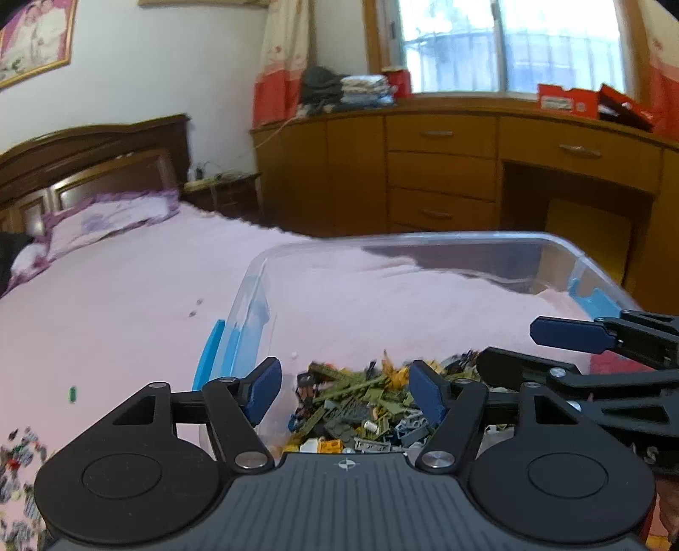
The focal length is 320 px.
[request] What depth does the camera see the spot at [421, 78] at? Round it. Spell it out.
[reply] Five feet.
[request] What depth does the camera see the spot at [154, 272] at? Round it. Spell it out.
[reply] Two feet.
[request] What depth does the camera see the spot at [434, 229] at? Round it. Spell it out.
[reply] Four feet.
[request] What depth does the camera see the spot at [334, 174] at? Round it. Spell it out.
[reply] Five feet.
